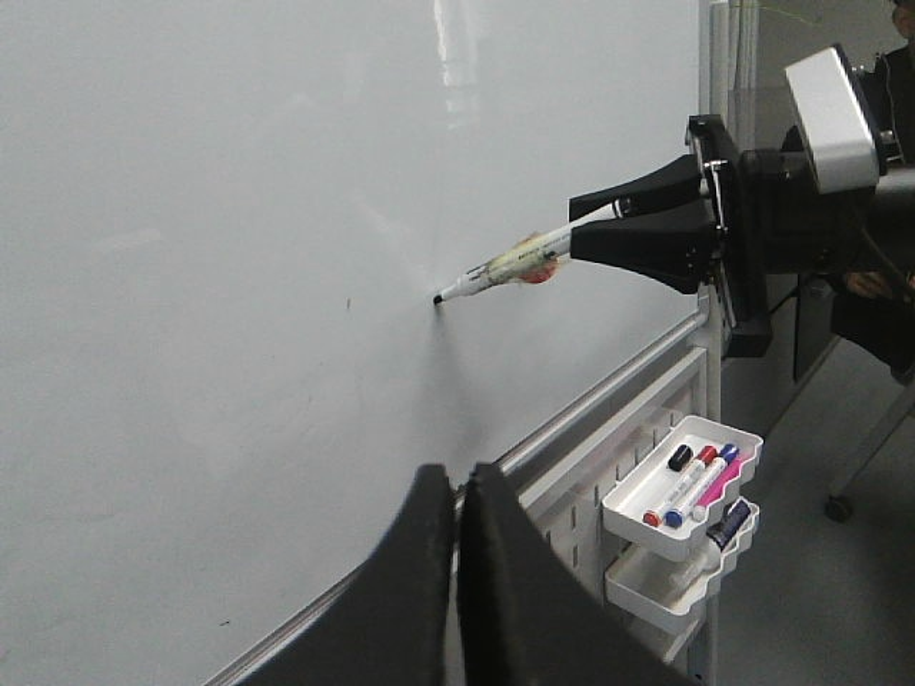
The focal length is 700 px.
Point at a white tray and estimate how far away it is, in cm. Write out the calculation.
Position in the image: (639, 492)
Edges: (649, 454), (720, 516)
Apparent size = √((720 - 649)² + (516 - 454)²) = 94 px
Actual size ≈ 10.0 cm
Depth = focal length · actual size / apparent size = 700 · 10.0 / 94 = 74.5 cm
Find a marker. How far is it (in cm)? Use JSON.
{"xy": [694, 470], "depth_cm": 72.7}
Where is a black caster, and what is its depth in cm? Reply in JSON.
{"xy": [837, 508], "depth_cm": 170.9}
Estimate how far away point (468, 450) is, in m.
0.49
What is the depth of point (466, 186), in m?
0.45
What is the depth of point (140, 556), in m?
0.32
